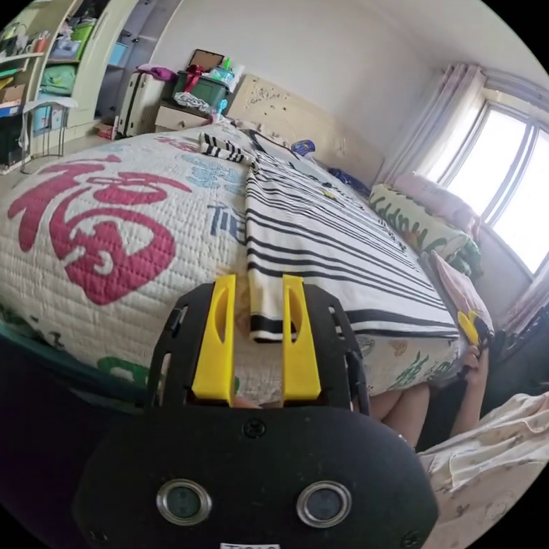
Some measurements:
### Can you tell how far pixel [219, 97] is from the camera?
Approx. 156.6 centimetres.

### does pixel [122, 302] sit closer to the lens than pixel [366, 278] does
Yes.

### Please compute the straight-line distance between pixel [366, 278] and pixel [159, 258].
Approx. 35.7 centimetres.

